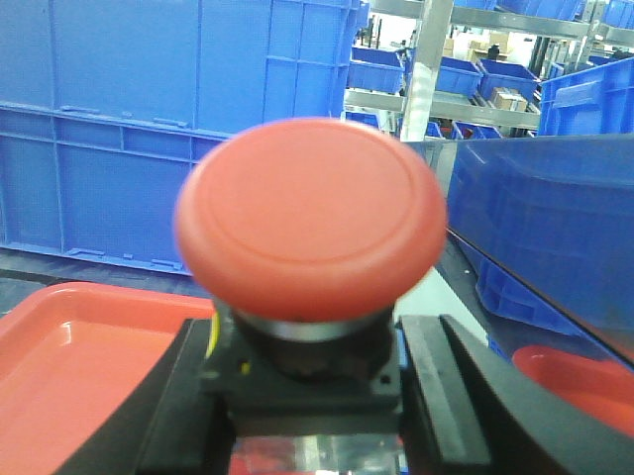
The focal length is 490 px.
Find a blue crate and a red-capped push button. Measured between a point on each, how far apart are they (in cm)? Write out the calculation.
Blue crate: at (89, 187), depth ≈ 51.4 cm
Red-capped push button: at (311, 220), depth ≈ 7.5 cm
Difference in the image plane ≈ 23.6 cm
Depth difference = 51.4 − 7.5 = 43.9 cm
Straight-line distance = √(difference in the image plane² + depth difference²) = √(23.6² + 43.9²) = 49.8 cm
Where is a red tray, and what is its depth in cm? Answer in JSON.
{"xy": [80, 343], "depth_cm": 42.0}
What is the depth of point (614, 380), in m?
0.451
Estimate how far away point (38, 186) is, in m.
0.518
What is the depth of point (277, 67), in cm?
45.3
